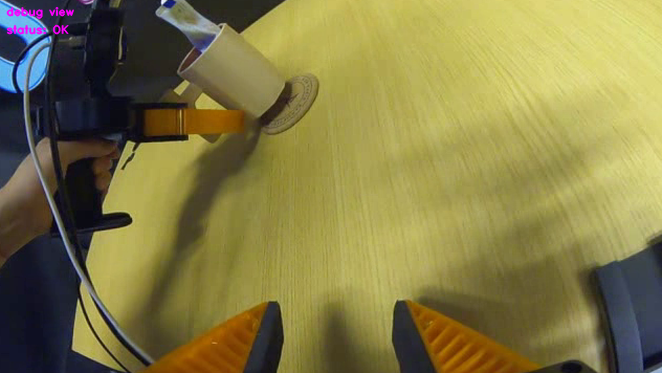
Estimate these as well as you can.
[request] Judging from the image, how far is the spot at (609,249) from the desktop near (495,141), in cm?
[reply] 9.7 centimetres
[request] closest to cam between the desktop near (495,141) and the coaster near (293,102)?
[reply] the desktop
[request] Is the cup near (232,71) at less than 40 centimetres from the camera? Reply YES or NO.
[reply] YES
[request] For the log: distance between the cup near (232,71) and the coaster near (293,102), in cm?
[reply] 7.7 centimetres
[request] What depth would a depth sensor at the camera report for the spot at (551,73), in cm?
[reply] 16.9 centimetres
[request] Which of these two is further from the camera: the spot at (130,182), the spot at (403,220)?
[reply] the spot at (130,182)
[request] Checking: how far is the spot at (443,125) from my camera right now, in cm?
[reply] 21.0 centimetres
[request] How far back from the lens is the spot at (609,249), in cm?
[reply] 11.1 centimetres
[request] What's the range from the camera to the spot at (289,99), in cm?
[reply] 35.6 centimetres
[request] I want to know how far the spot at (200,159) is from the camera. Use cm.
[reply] 44.1 centimetres
